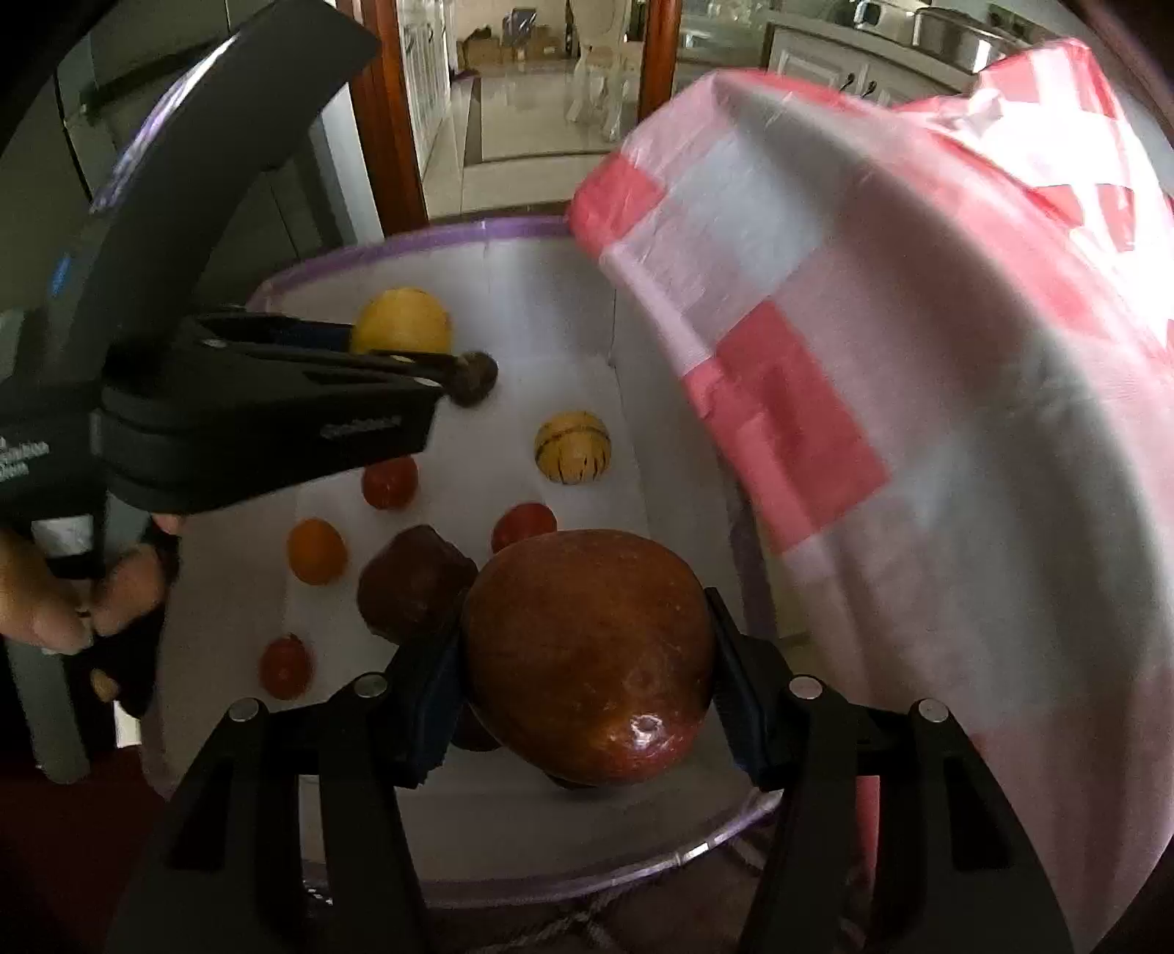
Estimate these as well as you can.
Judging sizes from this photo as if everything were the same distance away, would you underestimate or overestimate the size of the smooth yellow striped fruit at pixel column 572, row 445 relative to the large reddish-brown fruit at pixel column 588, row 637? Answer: Underestimate.
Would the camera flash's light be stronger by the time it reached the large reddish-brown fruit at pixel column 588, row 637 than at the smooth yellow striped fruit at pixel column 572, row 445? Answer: Yes.
